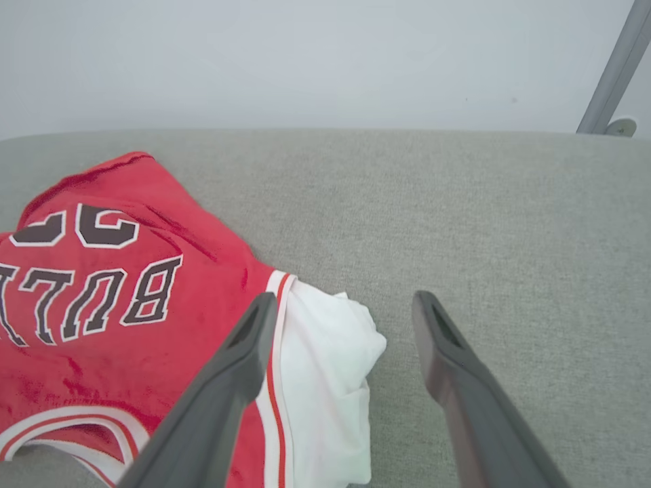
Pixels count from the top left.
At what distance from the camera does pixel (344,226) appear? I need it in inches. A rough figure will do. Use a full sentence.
From the lens, pixel (344,226) is about 12 in away.
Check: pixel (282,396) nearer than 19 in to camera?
yes
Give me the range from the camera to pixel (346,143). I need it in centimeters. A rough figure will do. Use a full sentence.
Measured from the camera, pixel (346,143) is 38 cm away.
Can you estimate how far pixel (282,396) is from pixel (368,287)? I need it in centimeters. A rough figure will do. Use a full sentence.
The distance of pixel (368,287) from pixel (282,396) is about 10 cm.
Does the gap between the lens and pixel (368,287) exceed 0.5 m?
no
